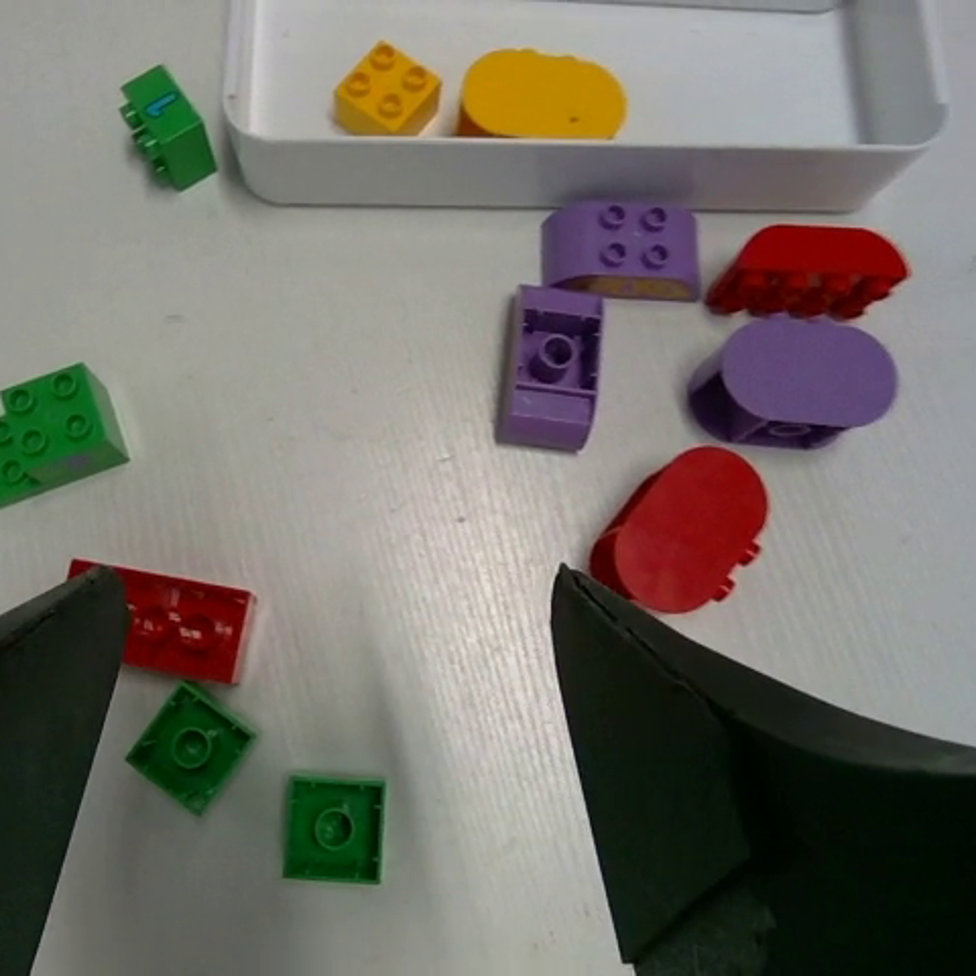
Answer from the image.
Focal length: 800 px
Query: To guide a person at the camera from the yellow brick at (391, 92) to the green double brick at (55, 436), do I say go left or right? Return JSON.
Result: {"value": "left"}
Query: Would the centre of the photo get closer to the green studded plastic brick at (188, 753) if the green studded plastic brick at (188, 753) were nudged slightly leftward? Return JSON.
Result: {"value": "no"}
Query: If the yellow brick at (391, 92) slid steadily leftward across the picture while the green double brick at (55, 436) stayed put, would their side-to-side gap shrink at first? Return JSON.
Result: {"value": "yes"}
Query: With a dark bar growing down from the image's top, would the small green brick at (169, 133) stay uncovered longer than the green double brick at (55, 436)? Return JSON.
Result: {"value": "no"}
